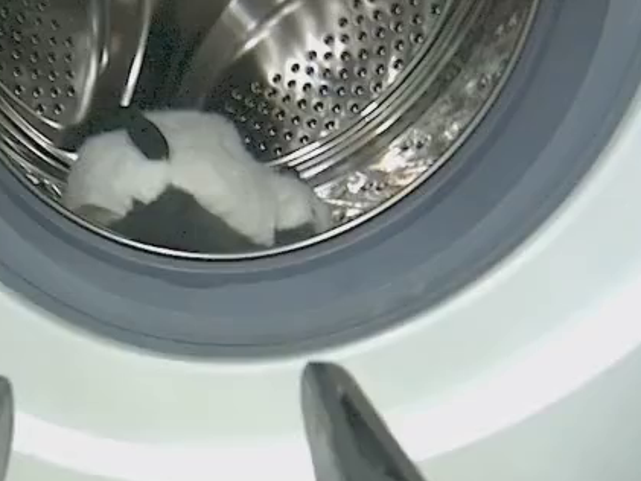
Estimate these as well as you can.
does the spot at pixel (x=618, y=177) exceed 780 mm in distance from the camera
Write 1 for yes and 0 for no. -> 0
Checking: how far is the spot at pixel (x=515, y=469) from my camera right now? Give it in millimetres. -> 443 mm
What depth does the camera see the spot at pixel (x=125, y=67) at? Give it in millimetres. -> 681 mm
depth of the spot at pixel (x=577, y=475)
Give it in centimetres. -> 45.3 cm
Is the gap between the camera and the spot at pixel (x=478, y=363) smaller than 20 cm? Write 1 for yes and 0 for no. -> 0
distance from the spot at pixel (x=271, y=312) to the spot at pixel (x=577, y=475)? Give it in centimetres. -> 20.6 cm
